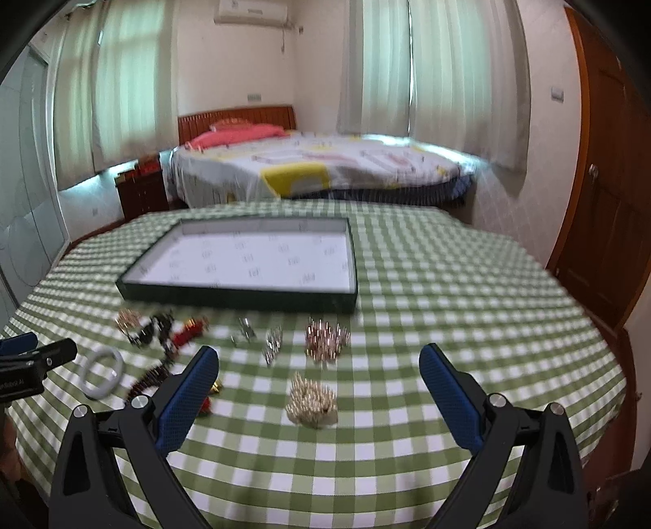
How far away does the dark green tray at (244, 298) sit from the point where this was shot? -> approximately 10.4 inches
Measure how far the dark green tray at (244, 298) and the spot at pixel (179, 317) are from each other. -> approximately 3.5 inches
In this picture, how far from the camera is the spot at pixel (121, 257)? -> approximately 15.5 inches
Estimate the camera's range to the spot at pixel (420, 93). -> approximately 50.4 inches
